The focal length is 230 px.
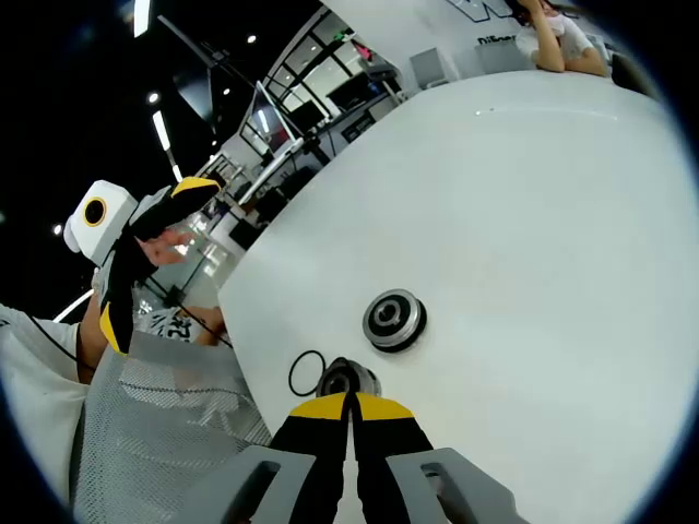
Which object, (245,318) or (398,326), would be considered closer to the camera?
(398,326)

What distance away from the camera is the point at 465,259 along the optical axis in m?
0.16

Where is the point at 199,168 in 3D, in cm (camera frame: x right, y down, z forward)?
(-362.5, -266.9, 415.0)

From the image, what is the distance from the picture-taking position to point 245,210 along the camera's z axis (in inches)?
156.34

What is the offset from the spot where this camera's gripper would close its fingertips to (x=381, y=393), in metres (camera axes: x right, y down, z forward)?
(0.016, 0.012, 0.013)

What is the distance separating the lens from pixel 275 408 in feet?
0.59

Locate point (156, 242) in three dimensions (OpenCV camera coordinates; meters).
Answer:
(-0.220, -0.043, 0.190)

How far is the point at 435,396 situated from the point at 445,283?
82 millimetres

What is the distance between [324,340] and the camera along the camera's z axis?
0.20 m

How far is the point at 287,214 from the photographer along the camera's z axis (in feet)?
1.77

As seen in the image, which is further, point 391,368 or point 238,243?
point 238,243

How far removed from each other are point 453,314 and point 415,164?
0.26 meters

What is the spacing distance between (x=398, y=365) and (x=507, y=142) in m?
0.30

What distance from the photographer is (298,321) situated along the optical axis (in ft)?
0.79

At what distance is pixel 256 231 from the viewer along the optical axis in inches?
145.57

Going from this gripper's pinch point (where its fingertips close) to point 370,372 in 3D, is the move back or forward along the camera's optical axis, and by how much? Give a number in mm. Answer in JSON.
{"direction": "forward", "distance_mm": 24}

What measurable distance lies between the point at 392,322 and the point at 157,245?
0.26m

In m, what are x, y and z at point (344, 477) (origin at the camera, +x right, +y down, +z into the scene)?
(-0.005, 0.129, 0.111)

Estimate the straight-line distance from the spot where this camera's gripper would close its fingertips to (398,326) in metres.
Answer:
0.04

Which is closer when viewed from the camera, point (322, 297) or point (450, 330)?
point (450, 330)

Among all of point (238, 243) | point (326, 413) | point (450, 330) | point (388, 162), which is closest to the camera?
point (326, 413)

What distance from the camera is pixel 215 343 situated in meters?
0.70

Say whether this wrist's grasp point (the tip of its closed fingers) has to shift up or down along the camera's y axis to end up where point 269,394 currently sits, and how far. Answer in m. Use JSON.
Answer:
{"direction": "down", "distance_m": 0.050}

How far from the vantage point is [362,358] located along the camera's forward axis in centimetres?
16.5

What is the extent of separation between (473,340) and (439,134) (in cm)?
37.5

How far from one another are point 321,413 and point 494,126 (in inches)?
16.55

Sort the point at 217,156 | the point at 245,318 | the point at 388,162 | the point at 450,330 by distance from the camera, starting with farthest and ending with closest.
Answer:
the point at 217,156 > the point at 388,162 > the point at 245,318 > the point at 450,330
